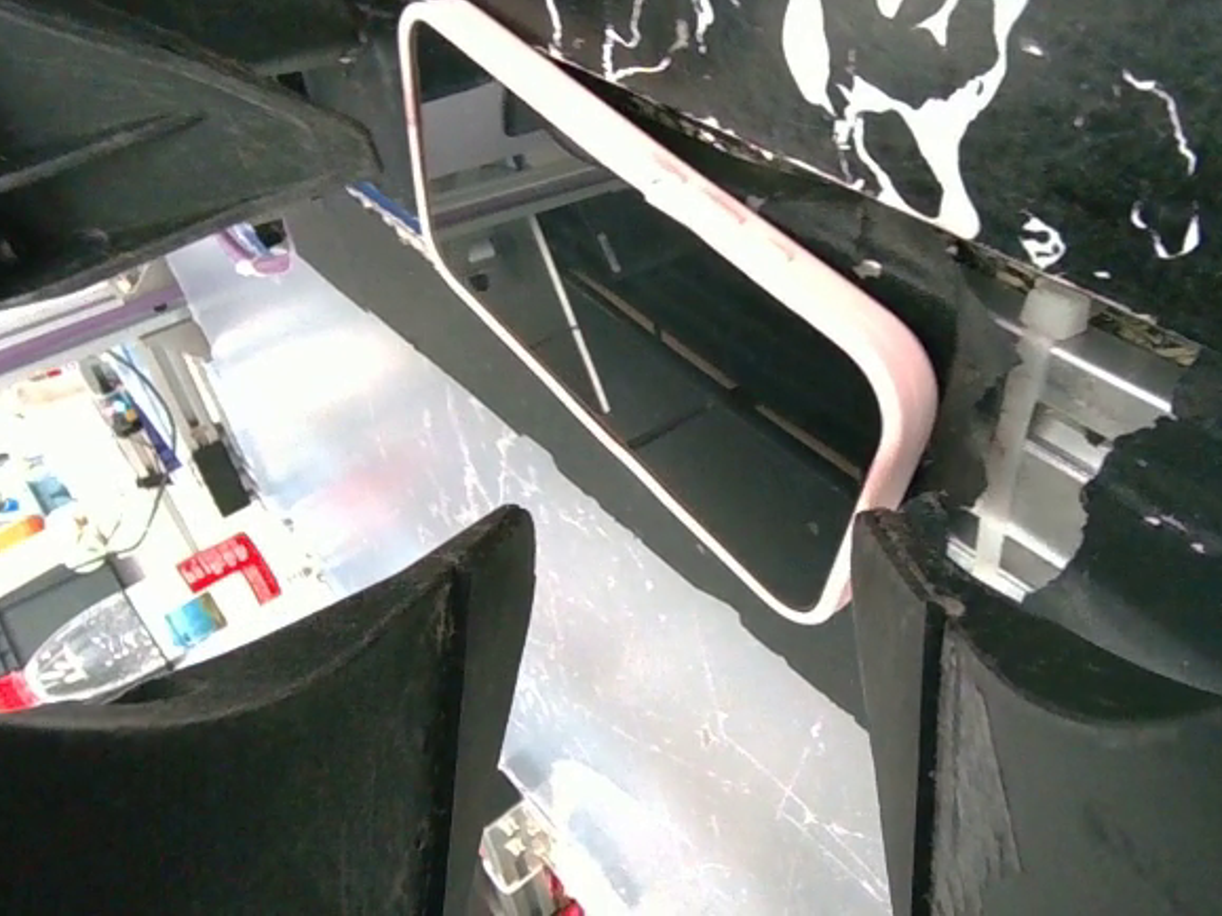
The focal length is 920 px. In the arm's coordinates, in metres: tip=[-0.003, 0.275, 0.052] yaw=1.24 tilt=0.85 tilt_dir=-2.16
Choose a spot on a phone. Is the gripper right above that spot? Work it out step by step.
Phone: at (743, 376)
Going straight down, the gripper lands at: (806, 450)
Error right in the image ≈ -0.017 m
Error up in the image ≈ 0.007 m
Image right, in the arm's axes = (cos(yaw), sin(yaw)) = (cos(1.24), sin(1.24)) = (0.325, 0.946)
Image up, in the arm's axes = (-sin(yaw), cos(yaw)) = (-0.946, 0.325)
Move = error right × image right + error up × image up = -0.017 × (0.325, 0.946) + 0.007 × (-0.946, 0.325) = (-0.012, -0.014) m
Target = tip + move = (-0.003, 0.275) + (-0.012, -0.014) = (-0.015, 0.261) m
Distance to move = √((-0.012)² + (-0.014)²) = 0.018 m
Lined up (within 0.02 m)? 0.018 < 0.02, so yes
